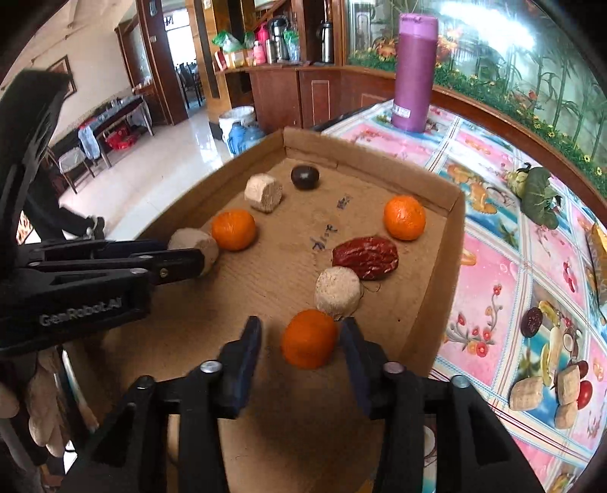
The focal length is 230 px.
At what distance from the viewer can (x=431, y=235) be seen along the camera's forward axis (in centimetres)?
17.9

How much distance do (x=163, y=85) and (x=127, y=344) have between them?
3674 mm

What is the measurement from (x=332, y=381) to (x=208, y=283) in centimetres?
11.0

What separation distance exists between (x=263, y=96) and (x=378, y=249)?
157.6cm

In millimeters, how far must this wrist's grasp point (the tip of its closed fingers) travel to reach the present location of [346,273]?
40

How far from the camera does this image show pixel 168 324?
0.146 meters

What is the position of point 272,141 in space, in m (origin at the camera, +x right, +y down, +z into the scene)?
(-0.031, -0.133, 0.232)

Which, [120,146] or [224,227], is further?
[120,146]

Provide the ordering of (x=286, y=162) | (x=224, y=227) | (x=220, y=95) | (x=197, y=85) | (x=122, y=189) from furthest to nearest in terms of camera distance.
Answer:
(x=197, y=85) → (x=122, y=189) → (x=220, y=95) → (x=286, y=162) → (x=224, y=227)

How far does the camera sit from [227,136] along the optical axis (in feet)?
4.906

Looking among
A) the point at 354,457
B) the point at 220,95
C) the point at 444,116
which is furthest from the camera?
the point at 220,95

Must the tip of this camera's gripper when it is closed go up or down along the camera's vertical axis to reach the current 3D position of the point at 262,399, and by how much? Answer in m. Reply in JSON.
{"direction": "down", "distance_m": 0.043}

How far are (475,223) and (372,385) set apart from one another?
0.214 m

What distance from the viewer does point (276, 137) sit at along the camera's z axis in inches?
9.22

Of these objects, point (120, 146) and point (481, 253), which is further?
point (120, 146)

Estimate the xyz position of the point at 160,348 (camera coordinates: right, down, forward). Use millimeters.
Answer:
(-98, 61, 135)

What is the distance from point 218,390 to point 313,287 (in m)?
0.100

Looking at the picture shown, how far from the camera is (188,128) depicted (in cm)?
243.7

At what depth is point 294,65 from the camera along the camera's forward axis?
39.49 inches

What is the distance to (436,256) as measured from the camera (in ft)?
0.546

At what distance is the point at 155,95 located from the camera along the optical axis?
226.8 cm

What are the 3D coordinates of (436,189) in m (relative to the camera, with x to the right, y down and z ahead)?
(0.124, -0.065, 0.178)

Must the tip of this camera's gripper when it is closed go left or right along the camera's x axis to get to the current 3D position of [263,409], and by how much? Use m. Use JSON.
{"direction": "left", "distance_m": 0.022}

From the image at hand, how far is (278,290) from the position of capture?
15.7cm

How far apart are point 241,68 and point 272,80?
1.037 ft

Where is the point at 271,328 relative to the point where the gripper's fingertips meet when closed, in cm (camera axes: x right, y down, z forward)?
(-1.9, 0.6, 1.2)

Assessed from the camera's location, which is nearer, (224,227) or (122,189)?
(224,227)
